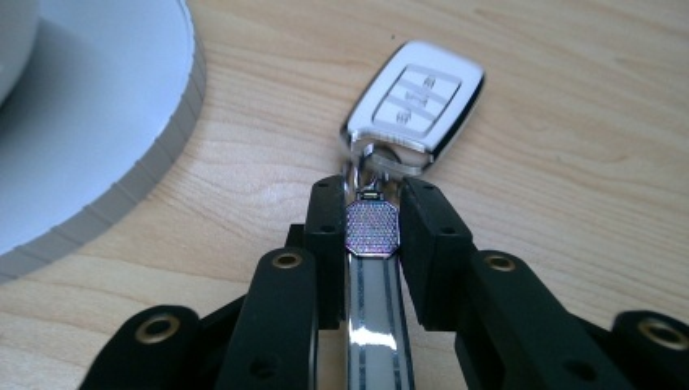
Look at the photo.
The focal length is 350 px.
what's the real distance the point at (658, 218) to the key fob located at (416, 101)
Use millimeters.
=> Approximately 112 mm
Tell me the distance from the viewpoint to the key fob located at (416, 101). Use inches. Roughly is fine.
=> Approximately 5 in
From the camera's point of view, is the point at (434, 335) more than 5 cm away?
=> Yes
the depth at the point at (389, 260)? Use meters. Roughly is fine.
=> Approximately 0.09 m
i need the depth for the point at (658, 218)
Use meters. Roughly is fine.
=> Approximately 0.14 m
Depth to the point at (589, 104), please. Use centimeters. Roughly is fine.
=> Approximately 17 cm
